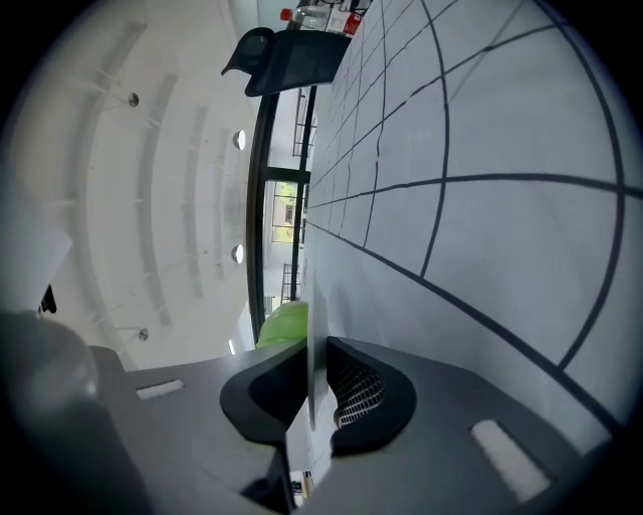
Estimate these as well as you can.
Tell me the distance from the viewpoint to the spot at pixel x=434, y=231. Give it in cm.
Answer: 6.7 cm.
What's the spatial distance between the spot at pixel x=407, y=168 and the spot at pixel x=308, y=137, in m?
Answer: 0.738 m.
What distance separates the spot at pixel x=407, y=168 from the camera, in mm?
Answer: 84 mm.
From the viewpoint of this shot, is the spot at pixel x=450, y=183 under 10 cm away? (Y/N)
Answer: Y.
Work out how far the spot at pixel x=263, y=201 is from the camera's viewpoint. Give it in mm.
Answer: 637 mm.
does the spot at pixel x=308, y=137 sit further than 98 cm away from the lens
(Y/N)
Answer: N.
